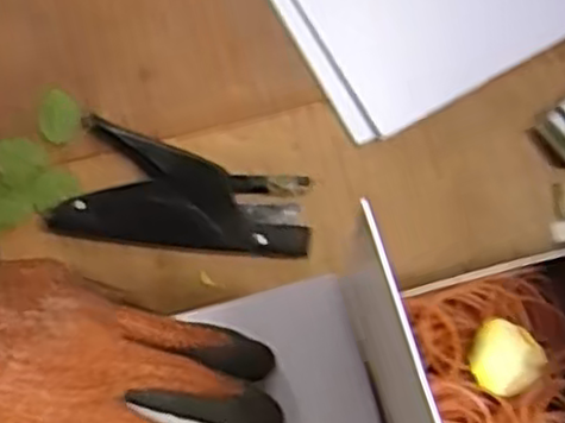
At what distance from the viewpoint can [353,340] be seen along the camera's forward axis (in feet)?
1.314

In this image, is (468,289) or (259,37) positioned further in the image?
(259,37)

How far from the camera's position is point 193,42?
538 millimetres

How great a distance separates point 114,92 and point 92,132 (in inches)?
1.26

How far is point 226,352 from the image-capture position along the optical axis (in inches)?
14.11

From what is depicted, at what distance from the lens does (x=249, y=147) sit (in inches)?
20.68

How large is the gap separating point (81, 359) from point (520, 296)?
9.98 inches

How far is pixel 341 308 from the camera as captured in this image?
1.307ft

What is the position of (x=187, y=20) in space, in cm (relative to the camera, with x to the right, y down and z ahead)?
(-6.2, -12.5, 54.2)

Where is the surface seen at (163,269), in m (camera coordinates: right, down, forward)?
(-0.073, 0.035, 0.518)

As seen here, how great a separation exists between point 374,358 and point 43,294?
162mm

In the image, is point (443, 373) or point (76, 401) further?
point (443, 373)

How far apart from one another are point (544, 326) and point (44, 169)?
0.311 m

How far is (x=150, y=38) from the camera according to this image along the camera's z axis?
539 mm

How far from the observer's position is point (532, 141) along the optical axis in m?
0.529

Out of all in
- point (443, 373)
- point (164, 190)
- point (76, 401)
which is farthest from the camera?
point (164, 190)

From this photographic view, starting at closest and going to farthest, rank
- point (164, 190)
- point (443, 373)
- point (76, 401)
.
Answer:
point (76, 401) → point (443, 373) → point (164, 190)

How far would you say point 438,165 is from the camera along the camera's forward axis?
52.0 cm

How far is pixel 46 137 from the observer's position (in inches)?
20.89

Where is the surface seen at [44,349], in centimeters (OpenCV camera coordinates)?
(-8.4, 4.9, 29.8)

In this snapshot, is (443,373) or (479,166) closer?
(443,373)
